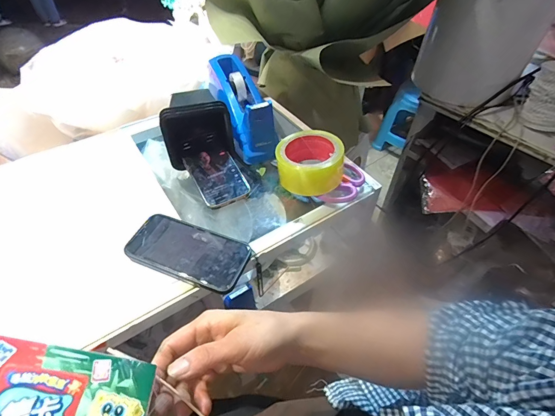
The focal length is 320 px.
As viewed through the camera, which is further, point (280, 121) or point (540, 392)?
point (280, 121)

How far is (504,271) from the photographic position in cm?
85.7

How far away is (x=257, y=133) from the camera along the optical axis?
0.521 m

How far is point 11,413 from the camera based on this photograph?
18.6cm

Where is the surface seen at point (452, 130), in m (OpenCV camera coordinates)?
(0.471, -0.209, 0.860)

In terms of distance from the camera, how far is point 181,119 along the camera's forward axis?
1.632ft

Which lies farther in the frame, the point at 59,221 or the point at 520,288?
the point at 520,288

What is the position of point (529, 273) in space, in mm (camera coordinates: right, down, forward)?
(636, 167, 806)

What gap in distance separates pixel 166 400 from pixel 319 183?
33.7cm

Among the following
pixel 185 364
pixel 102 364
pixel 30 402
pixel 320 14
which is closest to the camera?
pixel 30 402

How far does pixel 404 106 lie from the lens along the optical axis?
1.581 m

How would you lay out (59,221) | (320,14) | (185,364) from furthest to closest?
(320,14)
(59,221)
(185,364)

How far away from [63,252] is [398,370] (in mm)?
471

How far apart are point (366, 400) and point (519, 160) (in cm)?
70.6

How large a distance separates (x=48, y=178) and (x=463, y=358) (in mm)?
682

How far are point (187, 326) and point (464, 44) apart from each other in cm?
87.3

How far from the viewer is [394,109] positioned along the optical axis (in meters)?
1.682

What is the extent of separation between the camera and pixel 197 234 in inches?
17.27

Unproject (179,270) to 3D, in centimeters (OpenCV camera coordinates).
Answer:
(-12.4, 7.9, 40.3)

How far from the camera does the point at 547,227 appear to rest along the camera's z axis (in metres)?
0.723

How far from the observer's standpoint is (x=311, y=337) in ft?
0.992

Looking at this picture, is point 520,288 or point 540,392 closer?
point 540,392

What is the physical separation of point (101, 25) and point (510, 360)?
1.221 metres
